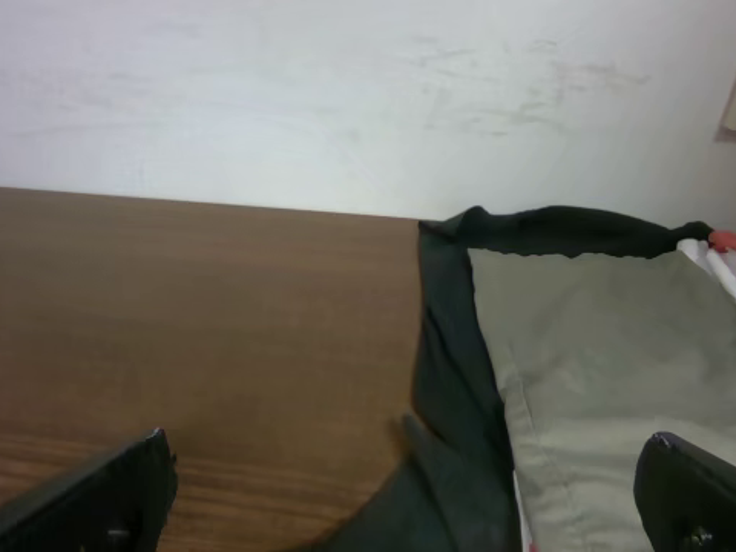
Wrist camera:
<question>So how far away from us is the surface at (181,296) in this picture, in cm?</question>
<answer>46.7 centimeters</answer>
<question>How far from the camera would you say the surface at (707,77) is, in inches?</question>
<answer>20.9 inches</answer>
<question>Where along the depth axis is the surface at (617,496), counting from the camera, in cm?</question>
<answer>24.5 centimeters</answer>
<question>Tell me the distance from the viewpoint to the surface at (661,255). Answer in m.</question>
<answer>0.548 meters</answer>
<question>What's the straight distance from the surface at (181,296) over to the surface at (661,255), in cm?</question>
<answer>51.6 centimeters</answer>
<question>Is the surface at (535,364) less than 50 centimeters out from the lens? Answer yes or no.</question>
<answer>Yes</answer>
